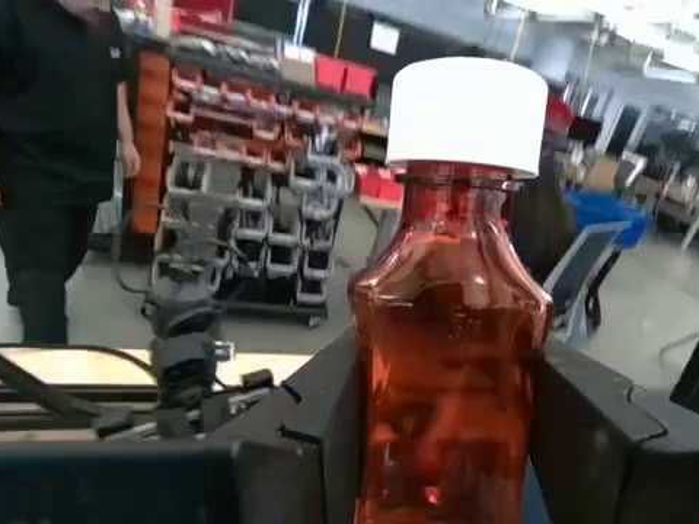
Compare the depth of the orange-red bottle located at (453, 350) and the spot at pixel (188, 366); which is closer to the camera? The orange-red bottle located at (453, 350) is closer to the camera.
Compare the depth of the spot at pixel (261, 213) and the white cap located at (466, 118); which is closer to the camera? The white cap located at (466, 118) is closer to the camera.
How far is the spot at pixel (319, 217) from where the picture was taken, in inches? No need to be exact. I'd estimate 86in.
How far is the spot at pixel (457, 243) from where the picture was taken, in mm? 80mm.
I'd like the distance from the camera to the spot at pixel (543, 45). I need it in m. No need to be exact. I'd say 4.05m.
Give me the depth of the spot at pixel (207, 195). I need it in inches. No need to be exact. Estimated at 84in.
